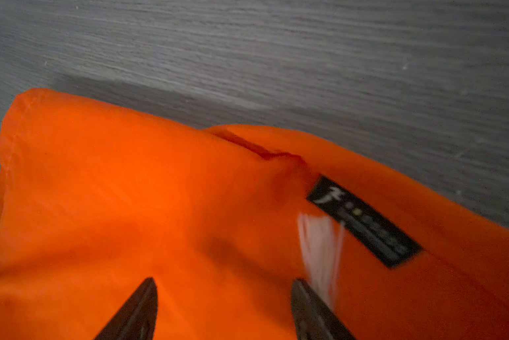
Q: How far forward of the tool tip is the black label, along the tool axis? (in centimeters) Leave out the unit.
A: 0.7
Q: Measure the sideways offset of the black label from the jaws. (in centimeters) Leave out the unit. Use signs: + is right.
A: 5.7
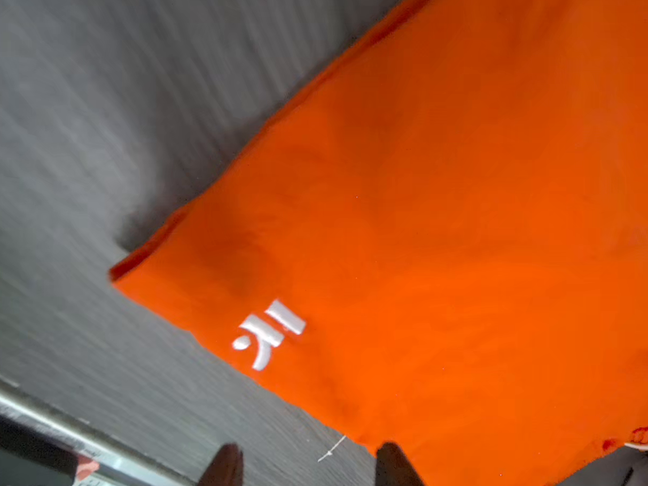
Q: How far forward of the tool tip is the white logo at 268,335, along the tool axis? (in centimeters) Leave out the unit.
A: 5.2
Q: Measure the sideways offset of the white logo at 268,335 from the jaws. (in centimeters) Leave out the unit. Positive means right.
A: -1.2
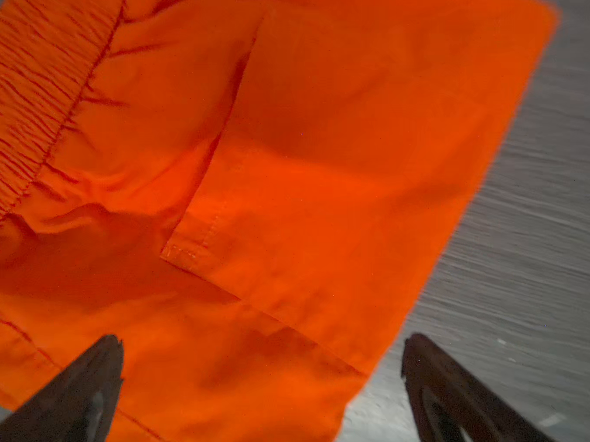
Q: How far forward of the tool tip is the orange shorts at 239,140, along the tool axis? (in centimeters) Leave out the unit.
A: 9.6
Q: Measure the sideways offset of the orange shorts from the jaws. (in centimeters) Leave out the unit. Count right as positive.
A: -0.9
